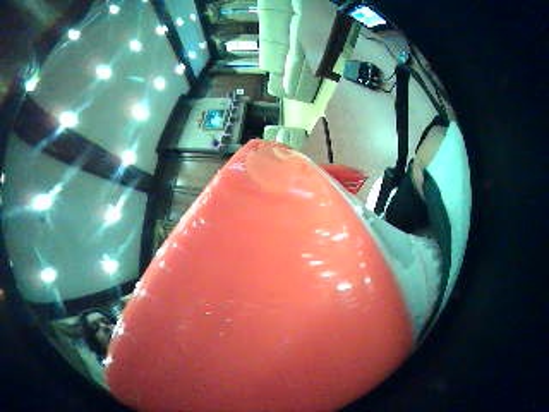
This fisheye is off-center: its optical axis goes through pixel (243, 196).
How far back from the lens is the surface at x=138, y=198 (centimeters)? 296.9 centimeters.
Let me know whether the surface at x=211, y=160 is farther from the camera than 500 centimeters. Nope.
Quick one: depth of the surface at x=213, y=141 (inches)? 125.4 inches.
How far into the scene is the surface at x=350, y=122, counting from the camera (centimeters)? 31.1 centimeters.
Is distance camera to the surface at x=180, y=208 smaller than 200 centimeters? Nope.
